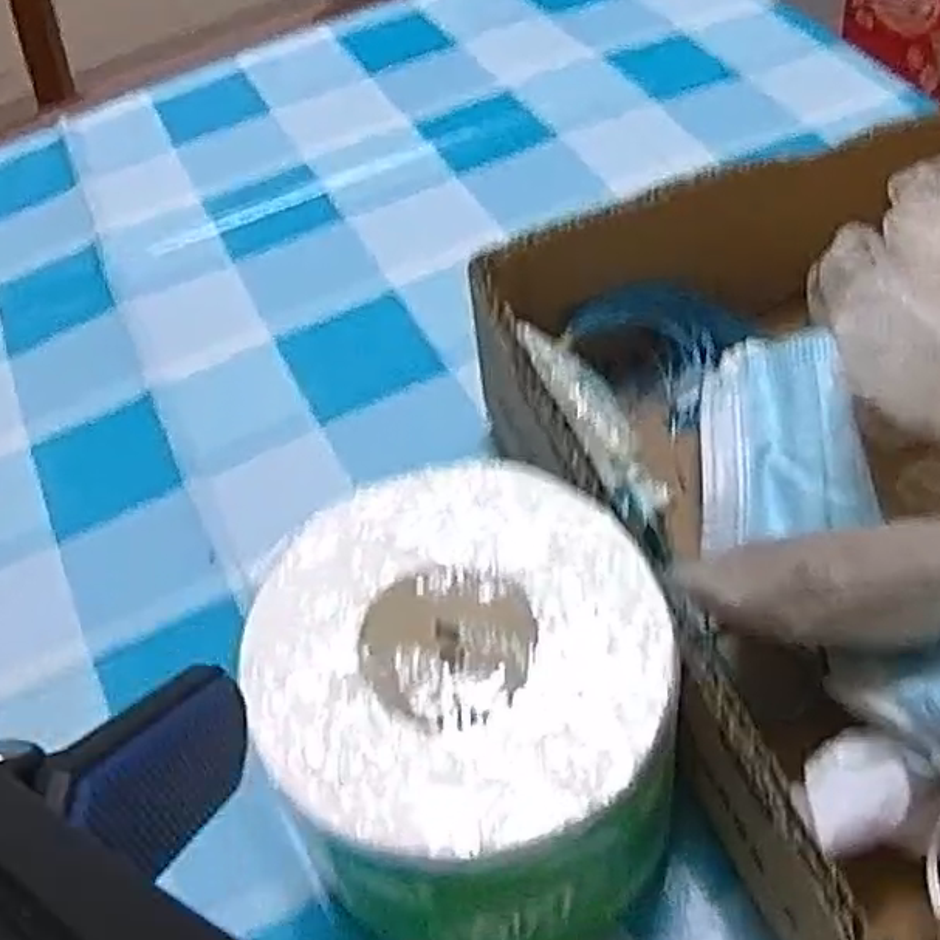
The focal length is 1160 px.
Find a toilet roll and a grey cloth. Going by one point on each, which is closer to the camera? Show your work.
Toilet roll: pixel (457, 683), depth ≈ 24.1 cm
Grey cloth: pixel (829, 583), depth ≈ 27.8 cm
Comparison: 24.1 < 27.8
Answer: toilet roll
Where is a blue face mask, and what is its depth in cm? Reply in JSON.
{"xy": [782, 435], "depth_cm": 35.5}
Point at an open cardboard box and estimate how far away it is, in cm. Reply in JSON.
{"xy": [627, 237], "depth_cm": 38.7}
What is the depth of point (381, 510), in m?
0.273
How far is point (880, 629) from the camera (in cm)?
27.7
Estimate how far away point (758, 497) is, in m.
0.345
